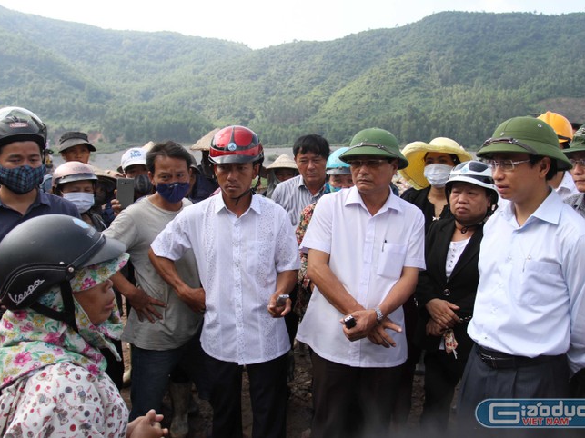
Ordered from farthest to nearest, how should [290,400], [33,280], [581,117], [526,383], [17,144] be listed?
[581,117], [290,400], [17,144], [526,383], [33,280]

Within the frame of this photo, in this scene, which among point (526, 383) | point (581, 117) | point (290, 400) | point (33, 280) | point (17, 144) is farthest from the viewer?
point (581, 117)

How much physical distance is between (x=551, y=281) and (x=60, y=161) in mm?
11414

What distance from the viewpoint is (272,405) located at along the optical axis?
3117 mm

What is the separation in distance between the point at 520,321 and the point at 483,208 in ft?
3.71

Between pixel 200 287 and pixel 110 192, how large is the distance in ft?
9.79

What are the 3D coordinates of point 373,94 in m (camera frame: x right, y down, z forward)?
(12.05, -18.60, 67.14)

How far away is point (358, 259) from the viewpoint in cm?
309

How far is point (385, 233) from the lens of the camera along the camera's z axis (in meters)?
3.09

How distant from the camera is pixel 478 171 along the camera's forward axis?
341 cm

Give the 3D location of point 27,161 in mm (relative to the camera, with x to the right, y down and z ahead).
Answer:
(-1789, -390, 3049)

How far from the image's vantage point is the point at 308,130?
5616 cm

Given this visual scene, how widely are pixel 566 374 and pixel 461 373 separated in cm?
94

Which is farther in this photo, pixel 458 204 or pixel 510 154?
pixel 458 204

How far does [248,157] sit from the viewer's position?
3.11 metres

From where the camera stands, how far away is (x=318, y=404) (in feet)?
10.3

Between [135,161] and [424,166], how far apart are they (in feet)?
11.4

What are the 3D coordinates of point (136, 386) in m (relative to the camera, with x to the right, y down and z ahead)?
(-1.15, 1.23, 3.32)

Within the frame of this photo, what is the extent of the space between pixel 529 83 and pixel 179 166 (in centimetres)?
7217

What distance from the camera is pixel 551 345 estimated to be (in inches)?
96.0

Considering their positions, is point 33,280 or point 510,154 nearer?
point 33,280

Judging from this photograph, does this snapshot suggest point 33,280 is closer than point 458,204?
Yes

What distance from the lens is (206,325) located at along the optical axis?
312cm
